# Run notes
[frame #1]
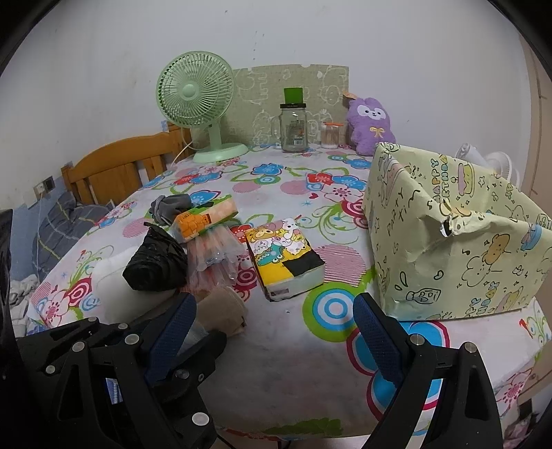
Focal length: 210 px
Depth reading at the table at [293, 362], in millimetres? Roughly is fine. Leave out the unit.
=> 122
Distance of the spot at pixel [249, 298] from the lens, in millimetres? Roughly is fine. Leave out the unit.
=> 169
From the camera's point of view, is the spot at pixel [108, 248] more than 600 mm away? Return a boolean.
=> false
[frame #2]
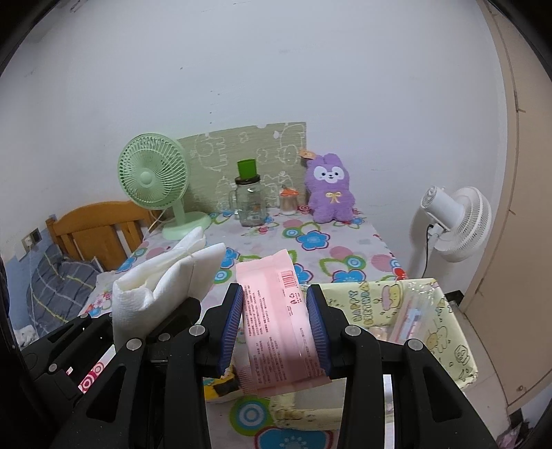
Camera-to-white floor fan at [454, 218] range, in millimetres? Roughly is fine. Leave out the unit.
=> 519
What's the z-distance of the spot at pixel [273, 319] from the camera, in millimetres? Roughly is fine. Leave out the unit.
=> 111
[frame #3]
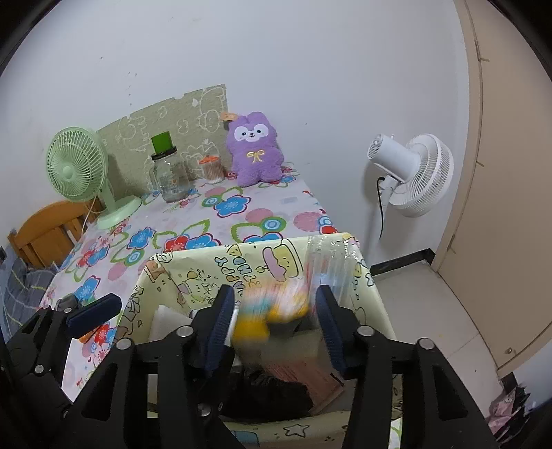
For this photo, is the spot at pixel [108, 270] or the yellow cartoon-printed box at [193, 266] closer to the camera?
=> yellow cartoon-printed box at [193, 266]
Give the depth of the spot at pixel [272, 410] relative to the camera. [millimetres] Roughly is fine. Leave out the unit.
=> 110
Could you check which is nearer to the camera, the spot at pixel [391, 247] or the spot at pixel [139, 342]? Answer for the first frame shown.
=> spot at pixel [139, 342]
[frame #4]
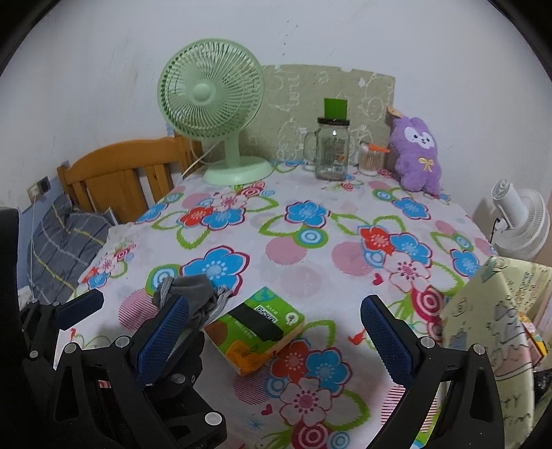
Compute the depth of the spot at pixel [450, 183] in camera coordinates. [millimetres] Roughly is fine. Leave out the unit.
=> 511
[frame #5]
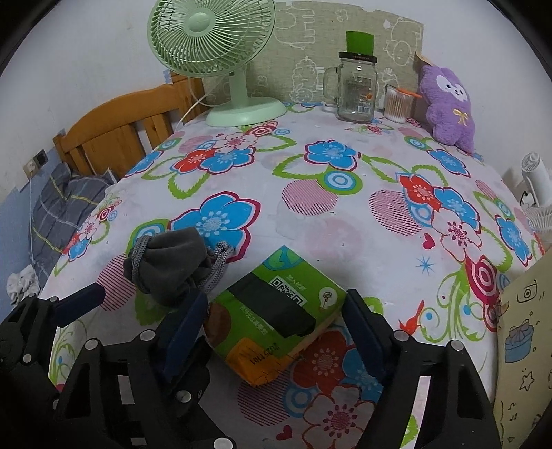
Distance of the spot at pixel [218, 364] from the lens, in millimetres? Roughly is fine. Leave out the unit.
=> 107
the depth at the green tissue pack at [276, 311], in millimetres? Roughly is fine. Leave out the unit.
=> 101
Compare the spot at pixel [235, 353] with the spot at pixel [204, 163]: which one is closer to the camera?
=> spot at pixel [235, 353]
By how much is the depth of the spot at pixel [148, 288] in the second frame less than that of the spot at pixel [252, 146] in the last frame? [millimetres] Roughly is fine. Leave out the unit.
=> 201
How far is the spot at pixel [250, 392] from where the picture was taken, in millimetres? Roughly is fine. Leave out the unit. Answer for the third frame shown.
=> 121
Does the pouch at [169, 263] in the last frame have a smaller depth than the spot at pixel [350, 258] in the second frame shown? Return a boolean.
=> true
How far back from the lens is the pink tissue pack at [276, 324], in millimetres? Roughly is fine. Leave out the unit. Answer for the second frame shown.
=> 109
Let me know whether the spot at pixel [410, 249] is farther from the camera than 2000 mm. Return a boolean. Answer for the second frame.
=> false
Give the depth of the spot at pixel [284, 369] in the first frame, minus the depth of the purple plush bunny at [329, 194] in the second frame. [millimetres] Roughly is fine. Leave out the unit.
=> -453
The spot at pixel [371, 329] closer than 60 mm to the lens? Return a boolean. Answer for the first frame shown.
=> false
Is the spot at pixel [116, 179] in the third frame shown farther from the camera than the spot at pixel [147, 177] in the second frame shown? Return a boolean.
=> true
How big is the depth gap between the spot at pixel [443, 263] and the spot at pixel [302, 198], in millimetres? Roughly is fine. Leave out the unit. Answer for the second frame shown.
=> 131
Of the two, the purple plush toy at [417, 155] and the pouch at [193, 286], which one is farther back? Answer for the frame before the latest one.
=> purple plush toy
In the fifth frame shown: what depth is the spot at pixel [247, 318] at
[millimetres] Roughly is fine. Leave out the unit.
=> 100
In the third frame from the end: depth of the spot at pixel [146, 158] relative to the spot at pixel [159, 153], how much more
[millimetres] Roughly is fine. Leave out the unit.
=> 115
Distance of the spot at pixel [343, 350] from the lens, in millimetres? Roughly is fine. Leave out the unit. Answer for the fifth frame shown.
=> 108
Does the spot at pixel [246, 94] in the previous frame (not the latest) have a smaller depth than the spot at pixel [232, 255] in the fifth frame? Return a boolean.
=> false
